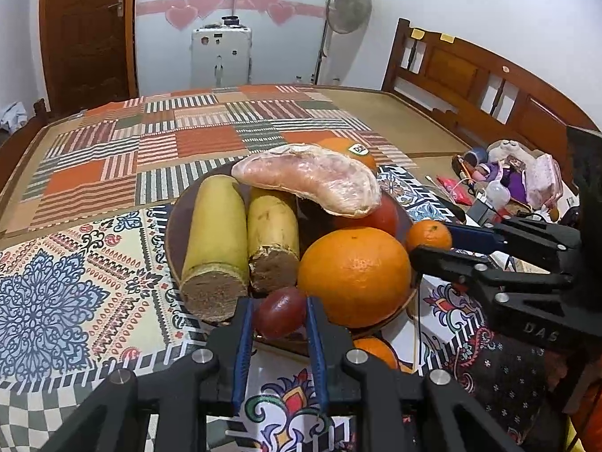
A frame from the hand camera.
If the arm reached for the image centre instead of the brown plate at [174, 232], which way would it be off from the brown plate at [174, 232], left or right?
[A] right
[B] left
[A] right
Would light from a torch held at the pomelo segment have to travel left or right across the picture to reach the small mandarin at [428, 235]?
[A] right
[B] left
[A] right
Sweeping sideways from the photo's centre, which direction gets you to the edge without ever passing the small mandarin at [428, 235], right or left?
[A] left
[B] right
[A] left
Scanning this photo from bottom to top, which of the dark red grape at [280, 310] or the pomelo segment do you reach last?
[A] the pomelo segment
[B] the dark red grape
[A] the pomelo segment
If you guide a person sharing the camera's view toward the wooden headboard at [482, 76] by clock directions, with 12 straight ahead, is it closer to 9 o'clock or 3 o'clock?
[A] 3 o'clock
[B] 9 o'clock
[A] 3 o'clock
